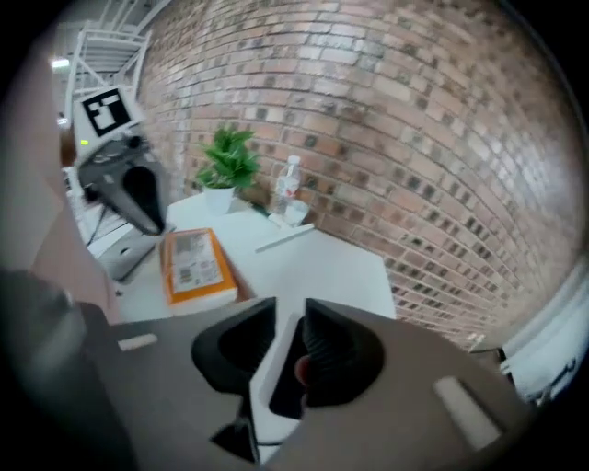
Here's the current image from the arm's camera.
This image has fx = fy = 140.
Q1. distance camera the slim white stick @ (285, 238)
Give it in mm.
A1. Its depth is about 425mm.

Q2. Which sits further from the lens, the surface at (312, 215) or the surface at (294, 285)?
A2. The more distant is the surface at (312, 215).

Q3. Q: distance between the slim white stick @ (285, 238) and the surface at (254, 278), in mm?
A3. 171mm

Q4. Measure the straight-line distance from the surface at (394, 255) to the surface at (361, 125). Give it in mm.
A4. It comes to 489mm.

Q5. If I'm looking through this camera, how far away is the surface at (394, 255), in mm?
A5. The surface at (394, 255) sits about 492mm away.

Q6. Would you say the surface at (330, 184) or the surface at (254, 278) is farther from the camera?
A6. It's the surface at (330, 184).

